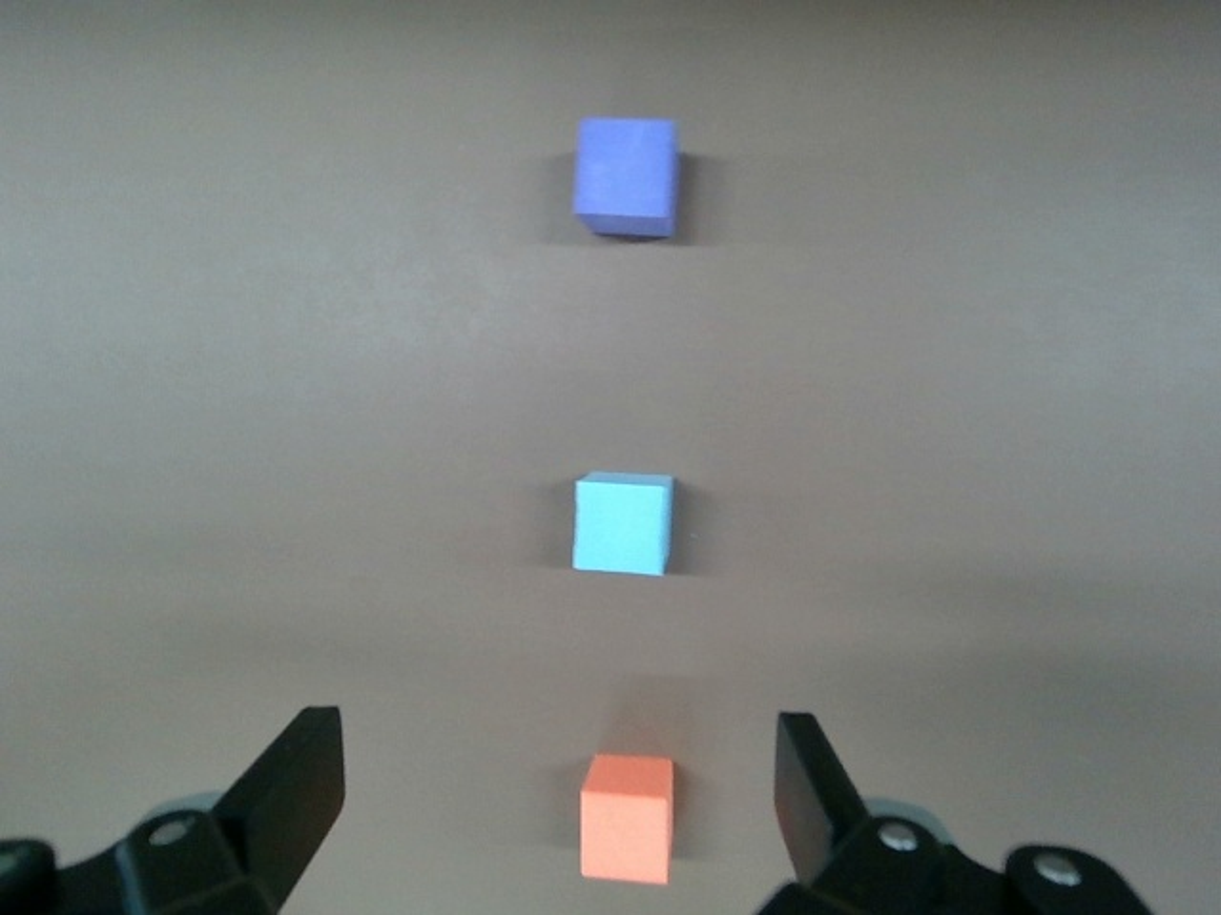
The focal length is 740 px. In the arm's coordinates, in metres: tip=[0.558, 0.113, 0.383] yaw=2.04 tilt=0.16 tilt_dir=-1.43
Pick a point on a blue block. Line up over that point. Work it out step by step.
Blue block: pixel (624, 189)
Where the gripper would land: (667, 518)
Error right in the image ≈ -0.024 m
Error up in the image ≈ 0.212 m
Image right, in the arm's axes = (cos(yaw), sin(yaw)) = (cos(2.04), sin(2.04)) = (-0.452, 0.892)
Image up, in the arm's axes = (-sin(yaw), cos(yaw)) = (-0.892, -0.452)
Move = error right × image right + error up × image up = -0.024 × (-0.452, 0.892) + 0.212 × (-0.892, -0.452) = (-0.178, -0.117) m
New position = tip + move = (0.558, 0.113) + (-0.178, -0.117) = (0.380, -0.004) m
Distance to move = √((-0.178)² + (-0.117)²) = 0.213 m
Lined up to begin with (within 0.02 m)? 0.213 ≥ 0.02, so no
